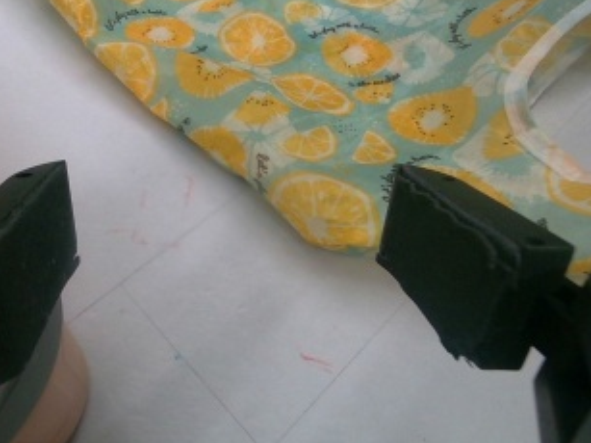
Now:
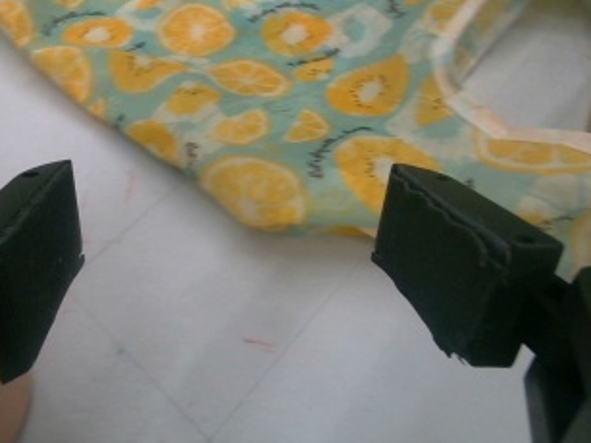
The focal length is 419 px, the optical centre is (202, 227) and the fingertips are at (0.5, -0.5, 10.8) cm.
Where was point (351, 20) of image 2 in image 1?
[411, 46]
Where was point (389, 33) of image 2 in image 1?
[452, 64]
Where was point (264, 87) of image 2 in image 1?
[328, 104]
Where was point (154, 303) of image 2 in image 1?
[213, 311]
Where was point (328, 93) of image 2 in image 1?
[390, 117]
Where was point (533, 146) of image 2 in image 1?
out of view
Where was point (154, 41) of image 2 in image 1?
[217, 46]
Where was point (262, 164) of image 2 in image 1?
[335, 184]
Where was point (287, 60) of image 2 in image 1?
[348, 80]
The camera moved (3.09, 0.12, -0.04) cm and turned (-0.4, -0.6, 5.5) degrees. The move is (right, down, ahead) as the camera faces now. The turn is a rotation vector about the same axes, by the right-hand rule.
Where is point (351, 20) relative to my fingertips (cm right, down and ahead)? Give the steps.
Match in image 1: (411, 46)
Lens distortion: small
Without the rotation = (411, 46) rotated by (0.4, 0.6, -5.5) degrees = (399, 22)
Disparity in x = 399 - 351 = 48 px
Pixels from centre = 399 - 202 = 197 px
Depth = (focal length * move right - pixels from centre * move ahead) / disparity = (419 * 3.09 - 197 * (-0.04)) / 48 = (1294.71 - (-7.88)) / 48 = 1302.59 / 48 = 27.1 cm
Right of the camera = (x - centre x) * depth / focal length = (351 - 202) * 27.1 / 419 = 9.6 cm
Down from the camera = (y - centre y) * depth / focal length = (20 - 227) * 27.1 / 419 = -13.4 cm
From the fingertips = (right, down, depth) - fingertips = (9.6, -13.4, 27.1) - (0.5, -0.5, 10.8) = (9.1, -12.9, 16.3) cm
Is that point where the fingertips would close? no
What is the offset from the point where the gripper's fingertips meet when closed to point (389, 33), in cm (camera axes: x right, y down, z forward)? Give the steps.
Match in image 1: (452, 64)
Lens distortion: small
Without the rotation = (452, 64) rotated by (0.4, 0.6, -5.5) degrees = (442, 36)
Disparity in x = 442 - 389 = 53 px
Pixels from centre = 442 - 202 = 240 px
Depth = (focal length * move right - pixels from centre * move ahead) / disparity = (419 * 3.09 - 240 * (-0.04)) / 53 = (1294.71 - (-9.6)) / 53 = 1304.31 / 53 = 24.6 cm
Right of the camera: about 11.1 cm
Down from the camera: about -11.5 cm
From the fingertips = (right, down, depth) - fingertips = (11.1, -11.5, 24.6) - (0.5, -0.5, 10.8) = (10.6, -11.0, 13.8) cm
Is that point where the fingertips would close? no
